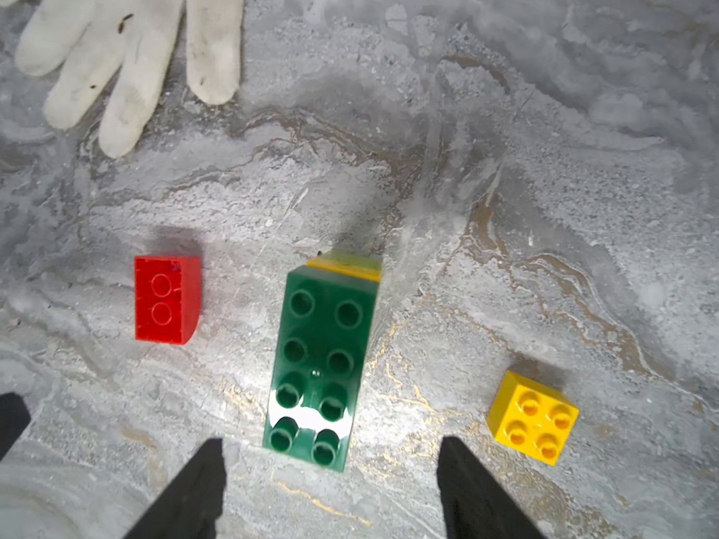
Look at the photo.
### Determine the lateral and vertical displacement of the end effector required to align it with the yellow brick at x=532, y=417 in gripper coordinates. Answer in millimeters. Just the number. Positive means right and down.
[101, 61]

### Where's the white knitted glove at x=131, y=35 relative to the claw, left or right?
left

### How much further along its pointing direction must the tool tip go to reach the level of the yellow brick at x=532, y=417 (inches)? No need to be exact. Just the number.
3

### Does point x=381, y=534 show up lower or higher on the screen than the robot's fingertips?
lower

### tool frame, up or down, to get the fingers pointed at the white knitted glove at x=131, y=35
up

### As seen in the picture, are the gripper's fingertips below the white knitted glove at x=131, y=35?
yes

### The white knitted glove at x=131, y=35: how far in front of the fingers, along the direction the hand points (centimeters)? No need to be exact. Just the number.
19

